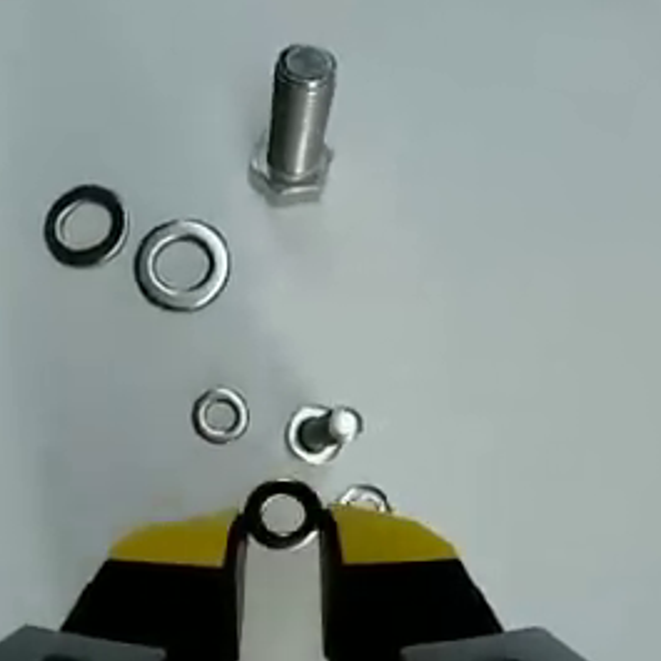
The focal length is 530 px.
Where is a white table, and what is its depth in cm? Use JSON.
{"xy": [627, 133], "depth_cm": 23.8}
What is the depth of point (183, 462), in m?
0.18
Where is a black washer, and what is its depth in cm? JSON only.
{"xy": [86, 225], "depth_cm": 20.8}
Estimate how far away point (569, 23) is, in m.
0.27
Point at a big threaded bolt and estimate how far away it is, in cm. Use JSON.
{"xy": [295, 123], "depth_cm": 17.3}
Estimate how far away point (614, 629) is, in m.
0.15
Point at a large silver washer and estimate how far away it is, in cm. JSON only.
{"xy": [183, 265], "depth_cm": 20.3}
